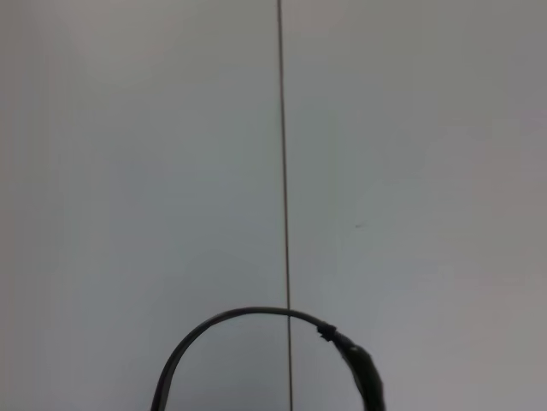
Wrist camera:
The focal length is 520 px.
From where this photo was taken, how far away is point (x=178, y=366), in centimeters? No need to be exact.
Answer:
It's 55cm away.
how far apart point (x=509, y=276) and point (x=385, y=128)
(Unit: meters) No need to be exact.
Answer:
0.20m
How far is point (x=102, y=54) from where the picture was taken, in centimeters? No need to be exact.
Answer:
Its depth is about 58cm.
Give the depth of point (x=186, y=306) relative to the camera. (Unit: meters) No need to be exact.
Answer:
Looks like 0.55m.
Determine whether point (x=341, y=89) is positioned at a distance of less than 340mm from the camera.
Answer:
No.
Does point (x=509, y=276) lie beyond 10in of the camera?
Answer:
Yes.
